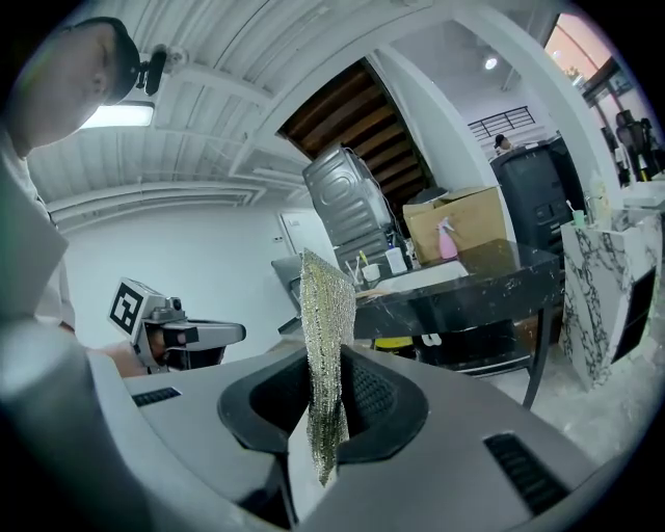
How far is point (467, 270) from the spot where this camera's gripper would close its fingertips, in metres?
0.68

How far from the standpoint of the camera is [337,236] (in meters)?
1.42

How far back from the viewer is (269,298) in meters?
2.28

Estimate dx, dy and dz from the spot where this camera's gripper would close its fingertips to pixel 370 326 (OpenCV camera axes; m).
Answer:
(0.170, 0.195, 0.494)

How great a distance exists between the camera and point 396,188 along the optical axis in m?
2.49

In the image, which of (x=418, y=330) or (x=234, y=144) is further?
(x=234, y=144)

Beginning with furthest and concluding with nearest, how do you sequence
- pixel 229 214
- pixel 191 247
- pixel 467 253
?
pixel 229 214, pixel 191 247, pixel 467 253

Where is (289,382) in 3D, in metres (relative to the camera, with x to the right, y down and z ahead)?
(-0.020, 0.059, 0.067)

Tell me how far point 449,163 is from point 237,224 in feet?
9.39

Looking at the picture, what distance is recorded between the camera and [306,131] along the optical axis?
1.64 meters

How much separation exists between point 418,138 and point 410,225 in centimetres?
207.8

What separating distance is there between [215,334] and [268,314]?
2.26 m

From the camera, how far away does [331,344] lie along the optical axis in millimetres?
82

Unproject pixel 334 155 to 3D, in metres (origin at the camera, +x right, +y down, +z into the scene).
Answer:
(0.036, -0.970, 1.222)

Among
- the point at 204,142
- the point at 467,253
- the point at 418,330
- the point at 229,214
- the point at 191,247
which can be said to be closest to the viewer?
the point at 418,330

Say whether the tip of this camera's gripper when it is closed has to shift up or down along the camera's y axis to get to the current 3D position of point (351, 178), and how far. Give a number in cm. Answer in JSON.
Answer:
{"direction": "up", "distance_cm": 78.4}

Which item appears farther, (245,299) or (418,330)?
(245,299)

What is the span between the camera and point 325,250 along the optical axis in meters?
3.70

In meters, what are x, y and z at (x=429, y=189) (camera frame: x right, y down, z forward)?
(1.103, -0.839, 1.474)

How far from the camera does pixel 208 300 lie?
163.5 cm

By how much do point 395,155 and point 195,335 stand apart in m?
2.65

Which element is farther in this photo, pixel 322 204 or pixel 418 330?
pixel 322 204

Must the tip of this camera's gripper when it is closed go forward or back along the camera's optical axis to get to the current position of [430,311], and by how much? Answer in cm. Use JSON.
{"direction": "forward", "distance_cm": 34.9}

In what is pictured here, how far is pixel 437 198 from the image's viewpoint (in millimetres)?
1151

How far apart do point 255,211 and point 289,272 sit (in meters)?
1.26

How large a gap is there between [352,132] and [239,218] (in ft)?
6.83

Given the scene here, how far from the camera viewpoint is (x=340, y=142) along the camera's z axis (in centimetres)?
118.1
